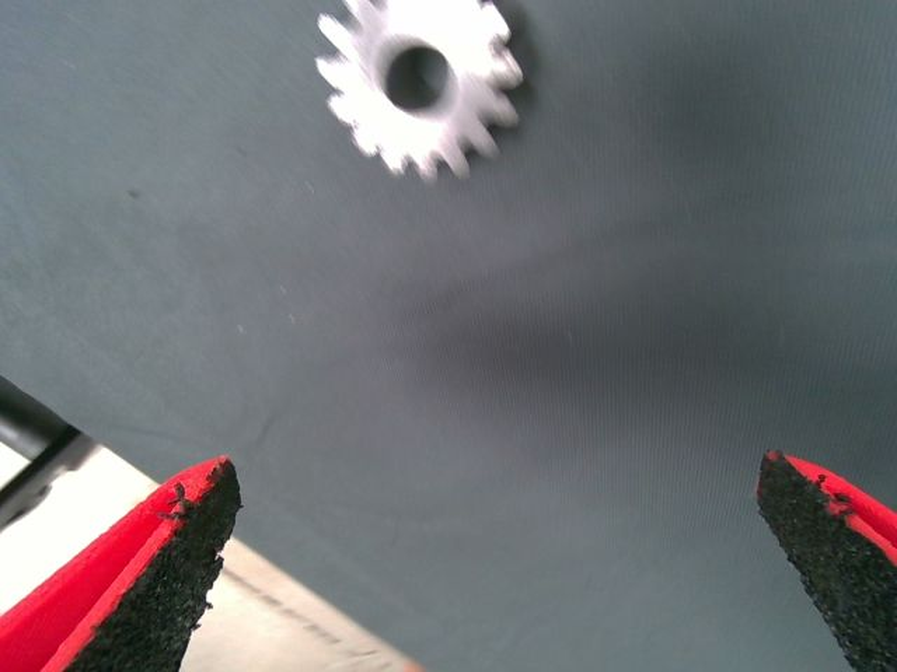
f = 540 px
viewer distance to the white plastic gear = 112 millimeters
